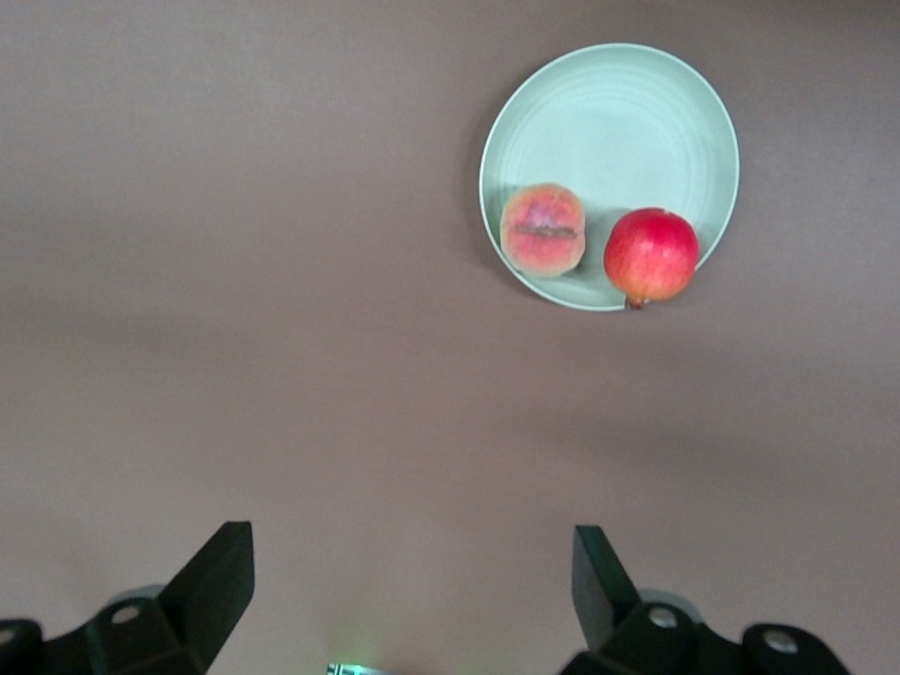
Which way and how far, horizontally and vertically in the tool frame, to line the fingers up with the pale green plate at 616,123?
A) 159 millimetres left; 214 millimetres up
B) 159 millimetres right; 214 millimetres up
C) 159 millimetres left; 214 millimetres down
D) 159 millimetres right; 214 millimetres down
B
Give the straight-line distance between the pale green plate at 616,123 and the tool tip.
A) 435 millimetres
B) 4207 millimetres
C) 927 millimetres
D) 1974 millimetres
A
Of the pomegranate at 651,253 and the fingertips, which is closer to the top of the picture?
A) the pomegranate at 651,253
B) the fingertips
A
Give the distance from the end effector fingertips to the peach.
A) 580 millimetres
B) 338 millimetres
B
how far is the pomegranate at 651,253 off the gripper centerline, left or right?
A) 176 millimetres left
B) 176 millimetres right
B
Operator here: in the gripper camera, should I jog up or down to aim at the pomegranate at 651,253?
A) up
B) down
A
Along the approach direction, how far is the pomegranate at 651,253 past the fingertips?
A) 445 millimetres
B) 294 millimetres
B
